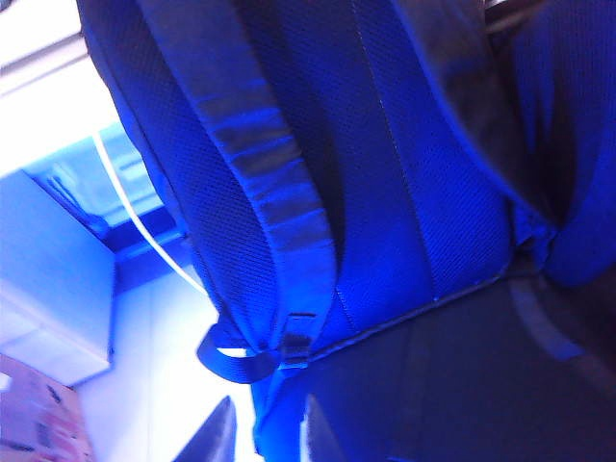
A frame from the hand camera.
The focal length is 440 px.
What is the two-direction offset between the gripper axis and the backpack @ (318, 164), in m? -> It's 0.007 meters right and 0.067 meters down.
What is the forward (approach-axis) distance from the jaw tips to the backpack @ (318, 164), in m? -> 0.288 meters or so.
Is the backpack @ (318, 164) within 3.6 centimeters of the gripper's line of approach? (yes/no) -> No
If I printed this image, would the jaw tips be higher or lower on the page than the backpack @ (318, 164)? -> The jaw tips are lower in the image.
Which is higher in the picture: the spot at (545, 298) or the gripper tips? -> The spot at (545, 298) is higher in the picture.
